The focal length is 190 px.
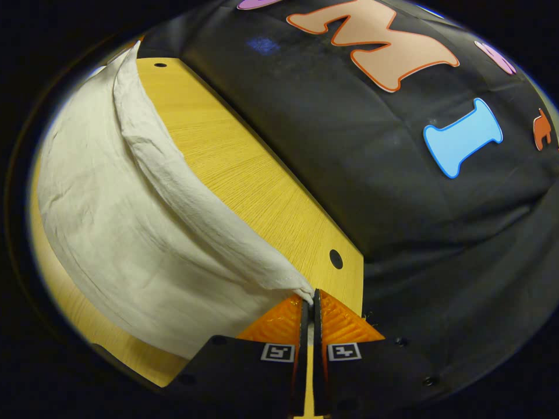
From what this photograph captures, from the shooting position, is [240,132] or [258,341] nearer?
[258,341]

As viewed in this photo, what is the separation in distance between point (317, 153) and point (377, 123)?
0.168 m

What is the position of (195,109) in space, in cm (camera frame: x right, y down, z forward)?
(-20.8, -26.1, 34.6)

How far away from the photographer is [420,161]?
33.6cm

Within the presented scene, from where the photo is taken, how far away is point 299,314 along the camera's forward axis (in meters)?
0.095

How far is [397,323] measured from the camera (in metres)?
0.401

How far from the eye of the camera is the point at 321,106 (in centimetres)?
36.4

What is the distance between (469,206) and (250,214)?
2.057 feet

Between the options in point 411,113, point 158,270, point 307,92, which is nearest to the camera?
point 158,270

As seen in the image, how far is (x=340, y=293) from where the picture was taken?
358 millimetres

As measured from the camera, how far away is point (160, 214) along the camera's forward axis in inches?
5.97

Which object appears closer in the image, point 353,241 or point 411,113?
point 411,113

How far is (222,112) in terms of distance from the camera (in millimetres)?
417

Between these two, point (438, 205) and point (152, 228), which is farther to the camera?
point (438, 205)

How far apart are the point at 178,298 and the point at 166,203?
100 mm

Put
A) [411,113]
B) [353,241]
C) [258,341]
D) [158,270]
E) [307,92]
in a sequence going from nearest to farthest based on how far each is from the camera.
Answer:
1. [258,341]
2. [158,270]
3. [411,113]
4. [307,92]
5. [353,241]

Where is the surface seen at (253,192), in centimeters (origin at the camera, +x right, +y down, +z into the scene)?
(-4.9, -3.6, 34.7)

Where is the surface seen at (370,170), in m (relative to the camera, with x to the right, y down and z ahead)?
(0.214, -0.109, 0.398)

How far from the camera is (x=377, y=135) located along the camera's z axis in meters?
0.349

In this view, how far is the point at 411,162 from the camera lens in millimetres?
348

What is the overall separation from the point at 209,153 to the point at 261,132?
20.8 centimetres

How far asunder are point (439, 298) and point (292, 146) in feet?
2.446

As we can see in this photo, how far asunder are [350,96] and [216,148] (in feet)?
1.031
